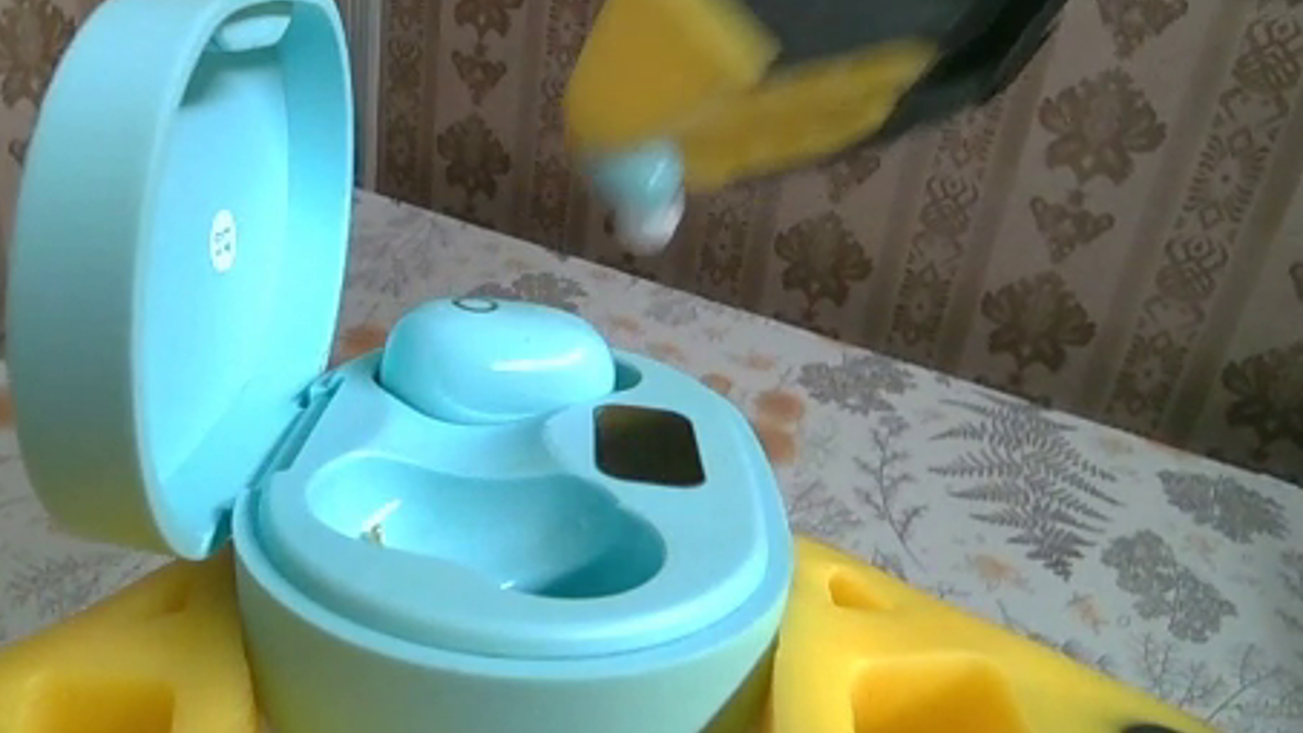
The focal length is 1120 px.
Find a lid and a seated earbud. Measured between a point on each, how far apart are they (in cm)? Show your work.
Lid: pixel (199, 326), depth: about 10.0 cm
Seated earbud: pixel (461, 357), depth: about 9.6 cm
Offset in the image plane: about 2.4 cm
Depth offset = 10.0 - 9.6 = 0.4 cm
Total distance = sqrt(offset in the image plane^2 + depth offset^2) = sqrt(2.4^2 + 0.4^2) = 2.4 cm
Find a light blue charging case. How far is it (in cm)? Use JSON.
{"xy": [507, 530], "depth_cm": 8.5}
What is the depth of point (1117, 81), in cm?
64.7
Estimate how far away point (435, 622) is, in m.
0.07
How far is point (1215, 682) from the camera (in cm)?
48.7
